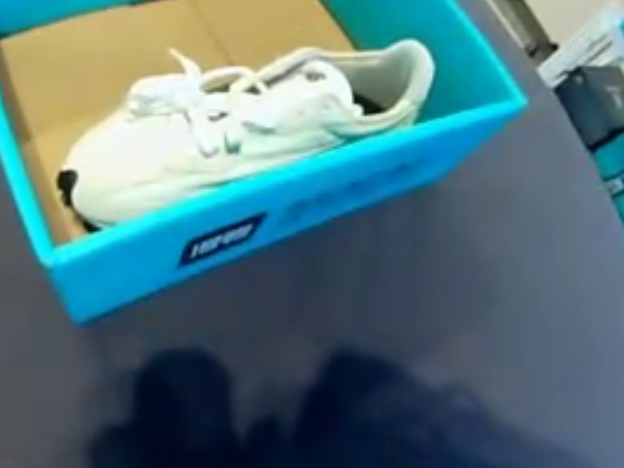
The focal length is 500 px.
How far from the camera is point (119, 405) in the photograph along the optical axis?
315 millimetres

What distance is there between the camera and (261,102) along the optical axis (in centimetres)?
31.7

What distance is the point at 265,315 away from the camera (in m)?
0.378

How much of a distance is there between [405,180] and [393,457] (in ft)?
0.746

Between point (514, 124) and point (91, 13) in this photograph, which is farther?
point (514, 124)

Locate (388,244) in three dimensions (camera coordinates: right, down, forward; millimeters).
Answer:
(69, 8, 442)

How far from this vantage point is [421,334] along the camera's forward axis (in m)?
0.424

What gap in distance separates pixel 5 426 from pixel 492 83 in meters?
0.465

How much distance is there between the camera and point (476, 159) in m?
0.525

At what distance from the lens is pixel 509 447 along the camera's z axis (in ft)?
1.378

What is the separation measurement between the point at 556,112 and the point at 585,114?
2.776ft

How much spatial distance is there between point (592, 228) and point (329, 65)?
427mm

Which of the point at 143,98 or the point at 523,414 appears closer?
the point at 143,98

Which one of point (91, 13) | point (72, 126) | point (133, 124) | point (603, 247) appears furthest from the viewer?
point (603, 247)

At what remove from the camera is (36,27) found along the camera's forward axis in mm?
394

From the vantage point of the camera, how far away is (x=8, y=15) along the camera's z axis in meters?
0.360

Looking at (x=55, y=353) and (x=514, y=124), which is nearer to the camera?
(x=55, y=353)

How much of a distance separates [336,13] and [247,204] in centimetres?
35.2

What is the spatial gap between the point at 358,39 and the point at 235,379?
0.374 m

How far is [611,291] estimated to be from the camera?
55.3 centimetres

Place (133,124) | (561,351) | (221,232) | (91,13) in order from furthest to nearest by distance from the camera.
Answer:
1. (561,351)
2. (91,13)
3. (133,124)
4. (221,232)

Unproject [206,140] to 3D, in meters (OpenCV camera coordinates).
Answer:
(-0.065, -0.061, 0.312)

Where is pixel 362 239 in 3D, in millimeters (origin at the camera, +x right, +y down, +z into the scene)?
(44, 5, 434)
